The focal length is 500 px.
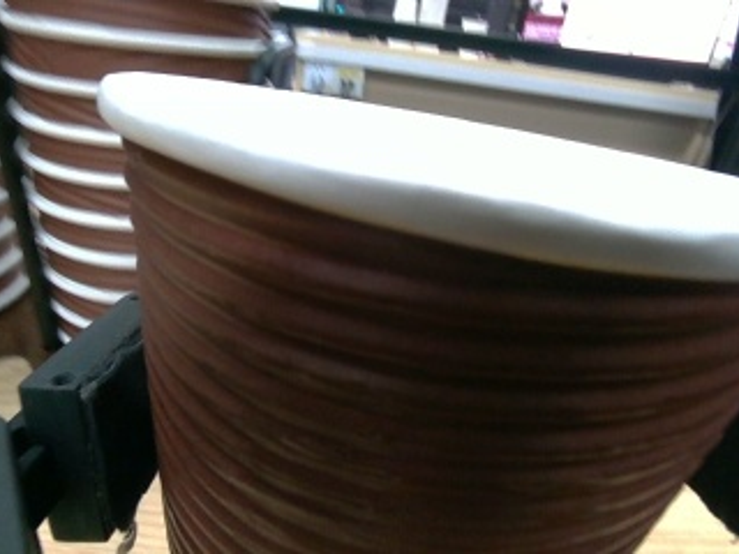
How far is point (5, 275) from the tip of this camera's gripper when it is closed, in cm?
17.7

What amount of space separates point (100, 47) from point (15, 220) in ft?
0.24

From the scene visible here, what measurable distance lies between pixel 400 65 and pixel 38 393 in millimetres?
1489

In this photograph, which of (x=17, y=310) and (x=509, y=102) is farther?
(x=509, y=102)

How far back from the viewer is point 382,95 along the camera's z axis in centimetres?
145.6

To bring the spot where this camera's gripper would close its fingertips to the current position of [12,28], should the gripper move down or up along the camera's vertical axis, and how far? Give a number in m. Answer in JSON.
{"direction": "up", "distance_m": 0.077}

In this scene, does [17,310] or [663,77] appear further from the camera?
[663,77]

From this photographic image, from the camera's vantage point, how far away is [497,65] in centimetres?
139.7

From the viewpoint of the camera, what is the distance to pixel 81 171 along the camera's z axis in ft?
0.50

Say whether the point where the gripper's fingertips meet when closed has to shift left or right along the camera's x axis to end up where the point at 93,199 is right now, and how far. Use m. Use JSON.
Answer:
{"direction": "left", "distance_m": 0.094}

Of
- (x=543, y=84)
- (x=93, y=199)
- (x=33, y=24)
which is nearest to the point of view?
(x=33, y=24)

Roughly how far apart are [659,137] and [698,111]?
11.7cm

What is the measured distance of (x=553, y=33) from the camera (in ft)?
5.72

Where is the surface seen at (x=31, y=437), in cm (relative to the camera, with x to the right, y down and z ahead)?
(-4.5, 2.1, 6.5)

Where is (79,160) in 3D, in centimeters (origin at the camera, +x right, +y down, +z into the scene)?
(-8.9, -3.6, 15.1)

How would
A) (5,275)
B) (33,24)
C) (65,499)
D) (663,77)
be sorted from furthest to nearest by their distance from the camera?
(663,77) → (5,275) → (33,24) → (65,499)

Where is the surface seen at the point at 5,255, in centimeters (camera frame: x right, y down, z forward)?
(-14.5, -0.9, 19.7)

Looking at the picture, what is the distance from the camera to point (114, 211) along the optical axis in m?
0.16

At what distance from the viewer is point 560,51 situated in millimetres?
1071

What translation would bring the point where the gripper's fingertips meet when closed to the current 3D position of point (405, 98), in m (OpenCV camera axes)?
(0.097, -0.526, 1.345)

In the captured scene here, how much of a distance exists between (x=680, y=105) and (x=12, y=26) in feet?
5.57

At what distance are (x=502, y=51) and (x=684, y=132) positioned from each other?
0.80 metres

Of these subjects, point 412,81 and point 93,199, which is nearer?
point 93,199

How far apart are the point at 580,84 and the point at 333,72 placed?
697 millimetres

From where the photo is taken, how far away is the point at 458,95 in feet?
4.76

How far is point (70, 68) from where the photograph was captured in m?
0.14

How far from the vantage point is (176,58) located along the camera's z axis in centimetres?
14.4
